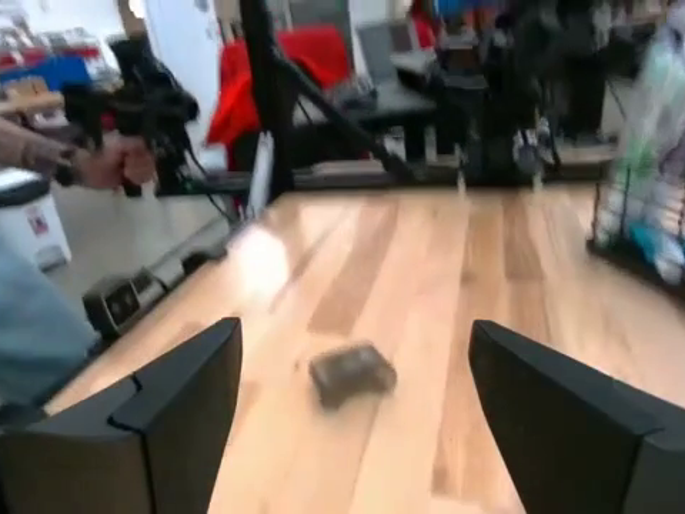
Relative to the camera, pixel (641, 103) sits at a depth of 44.3 cm.
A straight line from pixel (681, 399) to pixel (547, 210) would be 34.5 cm long.
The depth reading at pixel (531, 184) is 70.9 cm.
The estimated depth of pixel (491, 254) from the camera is 53.2 cm.
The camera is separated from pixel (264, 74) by 73.4 cm.
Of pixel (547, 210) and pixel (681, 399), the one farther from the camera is pixel (547, 210).
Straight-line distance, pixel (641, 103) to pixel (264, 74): 51.7 cm.
